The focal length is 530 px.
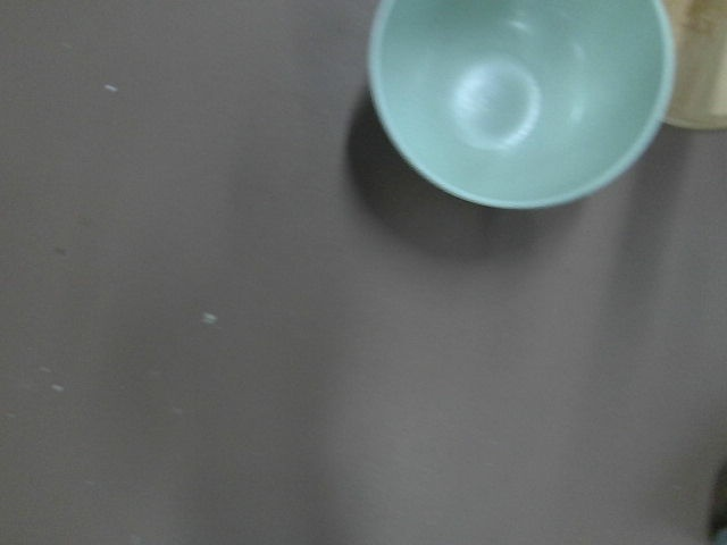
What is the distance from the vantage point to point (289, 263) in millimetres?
286

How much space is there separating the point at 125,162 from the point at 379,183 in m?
0.14

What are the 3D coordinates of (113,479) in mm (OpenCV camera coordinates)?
(-136, 113, 284)

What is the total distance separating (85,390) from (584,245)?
0.28 m

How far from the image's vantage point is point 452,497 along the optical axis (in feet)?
0.94

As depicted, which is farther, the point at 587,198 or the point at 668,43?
the point at 587,198

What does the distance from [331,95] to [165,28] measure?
97 millimetres

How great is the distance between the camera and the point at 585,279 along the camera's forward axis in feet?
0.95

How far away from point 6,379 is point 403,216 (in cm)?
23.3

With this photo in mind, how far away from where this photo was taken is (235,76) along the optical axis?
0.29m

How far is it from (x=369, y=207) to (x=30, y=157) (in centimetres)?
18.6

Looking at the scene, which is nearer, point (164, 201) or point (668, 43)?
point (668, 43)

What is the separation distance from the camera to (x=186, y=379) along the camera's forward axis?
285mm

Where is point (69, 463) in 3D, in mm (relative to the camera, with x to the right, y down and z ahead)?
(-160, 105, 284)

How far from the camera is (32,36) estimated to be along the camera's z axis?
11.22 inches

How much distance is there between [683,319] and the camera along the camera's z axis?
0.29m

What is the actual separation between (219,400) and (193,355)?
2.8 cm

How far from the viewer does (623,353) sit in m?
0.29

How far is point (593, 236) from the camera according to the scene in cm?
28.9

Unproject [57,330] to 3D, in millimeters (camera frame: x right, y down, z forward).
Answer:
(-167, 33, 284)

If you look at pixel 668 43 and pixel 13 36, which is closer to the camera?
pixel 668 43
